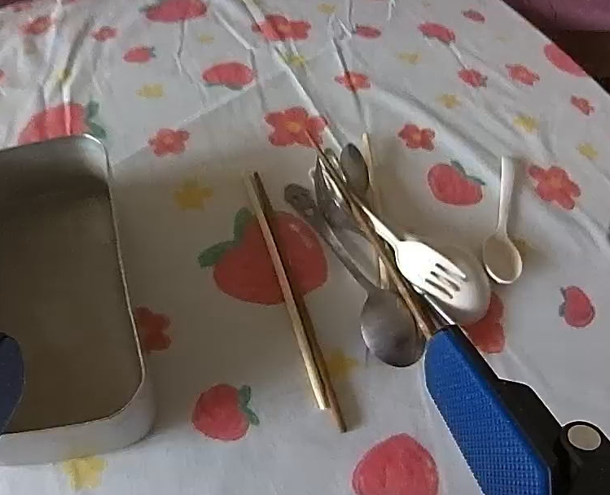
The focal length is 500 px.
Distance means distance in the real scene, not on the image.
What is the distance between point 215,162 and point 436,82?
25.7 centimetres

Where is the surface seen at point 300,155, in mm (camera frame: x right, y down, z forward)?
(-3, -74, 403)

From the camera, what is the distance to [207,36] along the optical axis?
1.675 ft

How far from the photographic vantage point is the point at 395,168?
16.02 inches

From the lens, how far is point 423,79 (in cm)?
49.4

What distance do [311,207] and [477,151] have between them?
0.173 metres

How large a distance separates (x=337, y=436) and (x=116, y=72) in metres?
0.396

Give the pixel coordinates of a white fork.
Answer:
(431, 267)

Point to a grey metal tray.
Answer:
(138,373)

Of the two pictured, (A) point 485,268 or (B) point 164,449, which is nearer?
(B) point 164,449

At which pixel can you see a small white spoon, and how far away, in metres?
(500, 241), 0.364 metres

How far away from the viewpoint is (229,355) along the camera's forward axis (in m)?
0.294

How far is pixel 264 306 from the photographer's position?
31.7 centimetres

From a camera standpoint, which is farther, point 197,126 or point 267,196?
point 197,126

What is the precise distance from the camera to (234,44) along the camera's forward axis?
0.504m

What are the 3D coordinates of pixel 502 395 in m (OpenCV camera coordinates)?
(0.040, 0.030, 0.092)

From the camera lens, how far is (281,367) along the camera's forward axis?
0.960 ft

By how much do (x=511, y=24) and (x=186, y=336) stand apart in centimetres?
60.2

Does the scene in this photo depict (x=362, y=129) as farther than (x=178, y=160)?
Yes

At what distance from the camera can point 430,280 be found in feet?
1.021
